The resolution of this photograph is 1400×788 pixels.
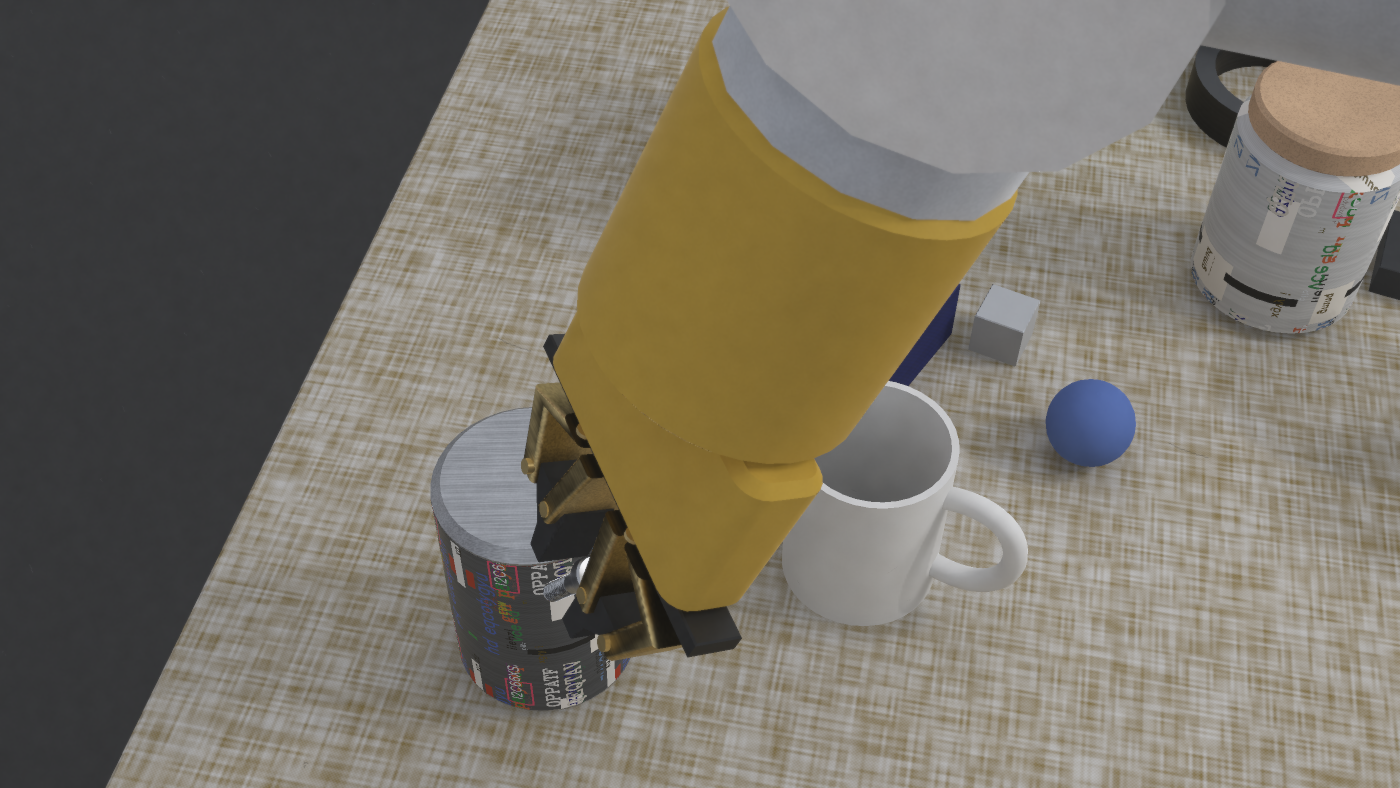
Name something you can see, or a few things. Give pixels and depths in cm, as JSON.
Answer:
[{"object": "ball", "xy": [1090, 423], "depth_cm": 71.4}, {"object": "jar", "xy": [1300, 199], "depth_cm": 73.1}]

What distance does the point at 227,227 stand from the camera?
194.2 cm

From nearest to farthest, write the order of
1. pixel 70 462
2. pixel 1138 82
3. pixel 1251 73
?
pixel 1138 82 < pixel 1251 73 < pixel 70 462

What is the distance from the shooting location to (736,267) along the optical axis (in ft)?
1.074

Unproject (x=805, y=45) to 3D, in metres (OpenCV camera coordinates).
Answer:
(0.019, -0.063, 0.291)

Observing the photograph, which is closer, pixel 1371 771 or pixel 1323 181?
pixel 1371 771

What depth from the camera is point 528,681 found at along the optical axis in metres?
0.634

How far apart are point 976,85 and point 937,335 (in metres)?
0.503

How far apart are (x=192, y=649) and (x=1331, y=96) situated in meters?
0.557

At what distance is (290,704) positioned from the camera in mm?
657

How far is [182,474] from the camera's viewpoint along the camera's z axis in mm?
1694

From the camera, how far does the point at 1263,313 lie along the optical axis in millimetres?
785

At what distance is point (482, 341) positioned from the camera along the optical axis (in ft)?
2.592

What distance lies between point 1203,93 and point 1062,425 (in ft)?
0.896

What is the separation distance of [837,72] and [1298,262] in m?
0.531

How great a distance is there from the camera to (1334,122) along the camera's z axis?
723 millimetres

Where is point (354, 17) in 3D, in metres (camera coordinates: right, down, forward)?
(-0.474, -0.517, 2.221)

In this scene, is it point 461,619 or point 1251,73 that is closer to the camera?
point 461,619
